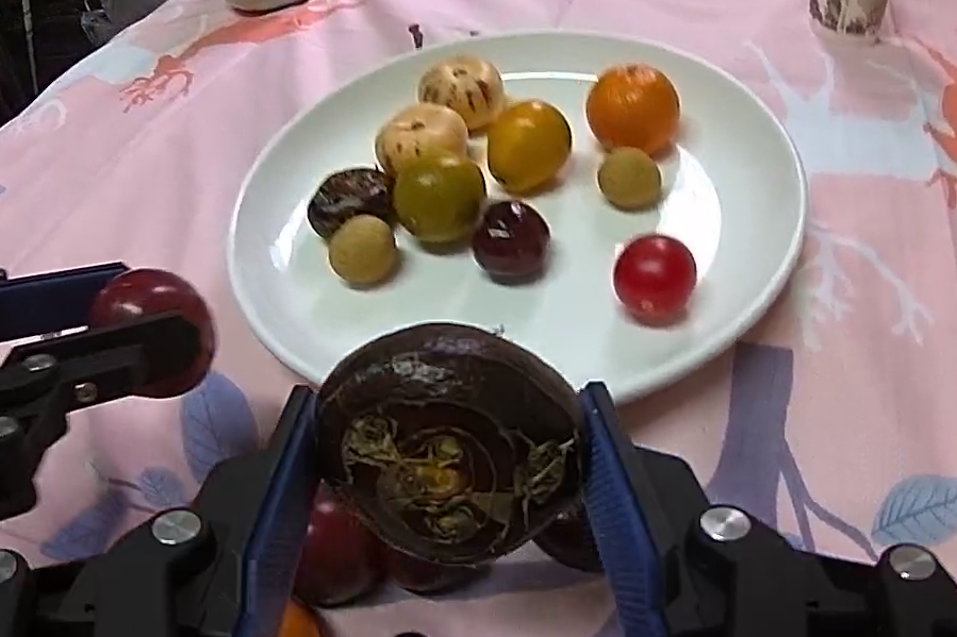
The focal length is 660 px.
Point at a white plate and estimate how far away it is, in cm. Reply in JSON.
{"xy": [761, 179], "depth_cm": 26.5}
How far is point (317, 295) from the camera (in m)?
0.281
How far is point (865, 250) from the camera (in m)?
0.244
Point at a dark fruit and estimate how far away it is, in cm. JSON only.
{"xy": [449, 440], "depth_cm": 9.9}
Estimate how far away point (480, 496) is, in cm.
10.1
